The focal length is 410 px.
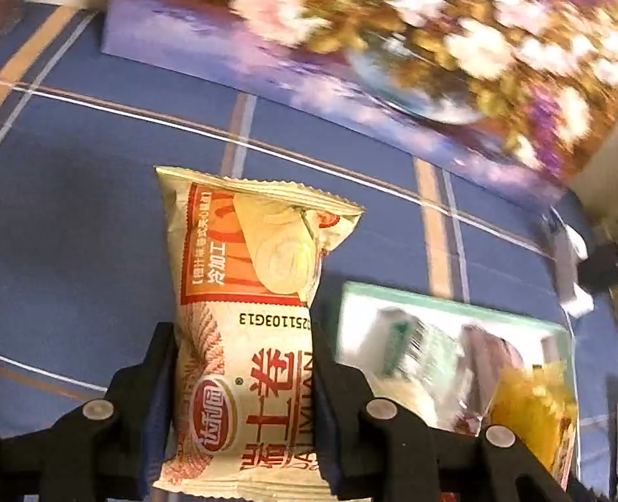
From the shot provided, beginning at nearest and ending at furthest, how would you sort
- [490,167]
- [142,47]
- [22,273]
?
[22,273], [142,47], [490,167]

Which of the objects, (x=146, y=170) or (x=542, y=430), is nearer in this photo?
(x=542, y=430)

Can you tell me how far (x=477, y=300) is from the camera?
0.379 meters

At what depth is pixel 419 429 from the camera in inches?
2.98

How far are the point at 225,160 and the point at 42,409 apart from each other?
0.779 ft

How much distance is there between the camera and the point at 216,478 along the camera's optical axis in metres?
0.089

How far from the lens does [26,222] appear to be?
23.0 cm

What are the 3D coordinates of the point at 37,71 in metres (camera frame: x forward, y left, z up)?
(0.288, 0.247, 0.168)

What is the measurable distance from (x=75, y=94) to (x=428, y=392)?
1.236 feet

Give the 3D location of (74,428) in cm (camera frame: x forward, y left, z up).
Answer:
(6.4, 4.4, -3.6)

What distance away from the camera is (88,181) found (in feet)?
0.872

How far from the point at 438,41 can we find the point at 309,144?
0.165m

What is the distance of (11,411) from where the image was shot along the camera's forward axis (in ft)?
0.581

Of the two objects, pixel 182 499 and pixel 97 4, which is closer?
pixel 182 499

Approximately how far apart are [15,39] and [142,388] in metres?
0.417

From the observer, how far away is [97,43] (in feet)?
1.090

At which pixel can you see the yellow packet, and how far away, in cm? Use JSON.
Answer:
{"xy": [532, 403], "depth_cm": 14.0}

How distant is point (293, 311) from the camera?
0.332 ft
